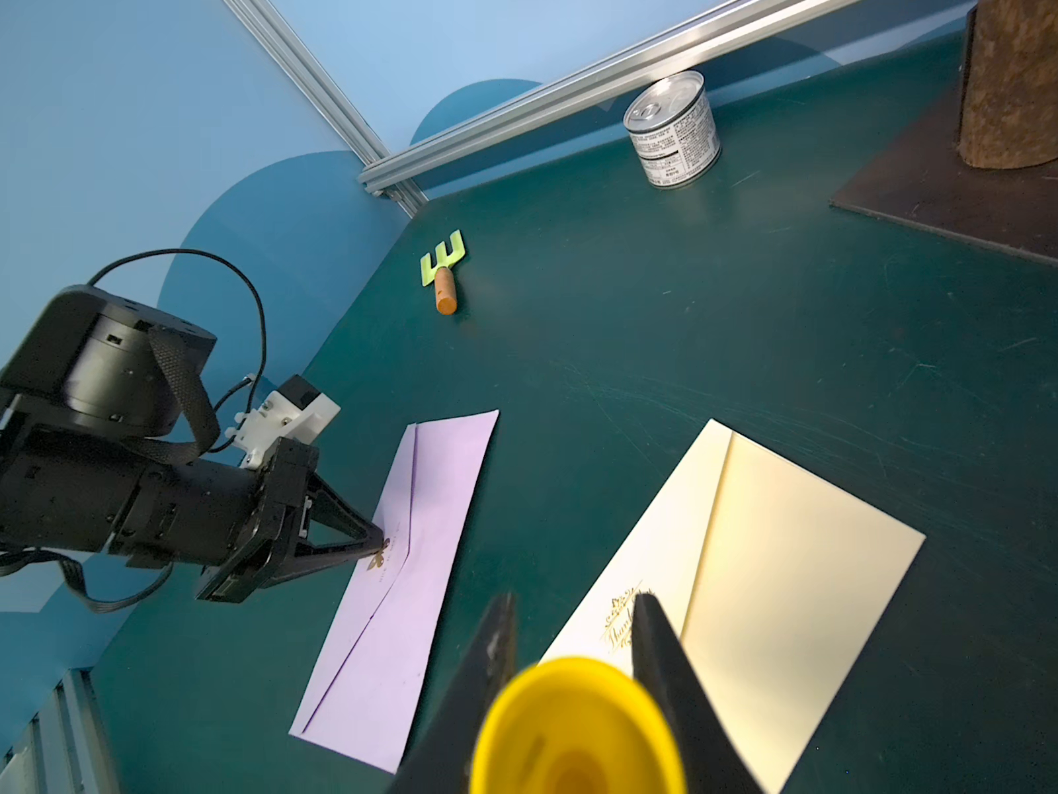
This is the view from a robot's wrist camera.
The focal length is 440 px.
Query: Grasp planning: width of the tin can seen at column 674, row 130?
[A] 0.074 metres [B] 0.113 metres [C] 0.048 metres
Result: [A] 0.074 metres
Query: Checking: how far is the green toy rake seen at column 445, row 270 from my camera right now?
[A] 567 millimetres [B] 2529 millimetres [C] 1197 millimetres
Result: [A] 567 millimetres
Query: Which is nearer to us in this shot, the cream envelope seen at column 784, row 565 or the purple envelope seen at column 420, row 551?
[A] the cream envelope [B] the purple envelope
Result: [A] the cream envelope
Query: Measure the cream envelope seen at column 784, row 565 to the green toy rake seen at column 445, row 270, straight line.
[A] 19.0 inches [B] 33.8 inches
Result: [A] 19.0 inches
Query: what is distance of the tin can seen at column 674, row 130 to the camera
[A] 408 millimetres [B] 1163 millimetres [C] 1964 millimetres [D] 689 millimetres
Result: [A] 408 millimetres
